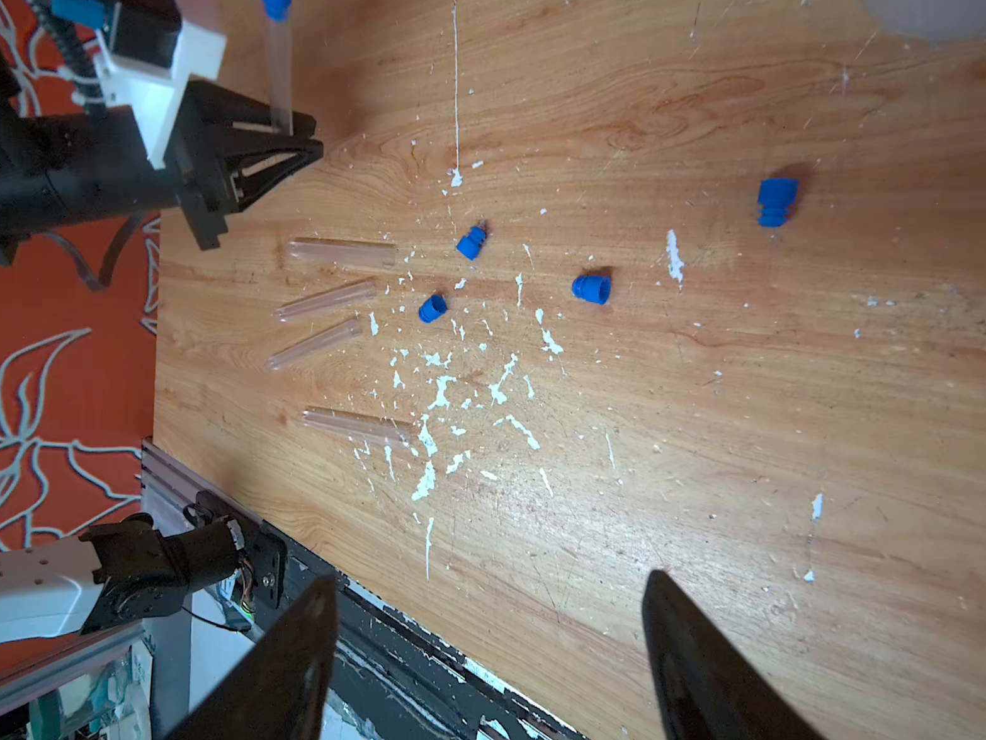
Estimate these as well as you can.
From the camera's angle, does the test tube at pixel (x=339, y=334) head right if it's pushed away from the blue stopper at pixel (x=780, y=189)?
No

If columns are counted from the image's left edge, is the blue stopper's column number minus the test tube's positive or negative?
Positive

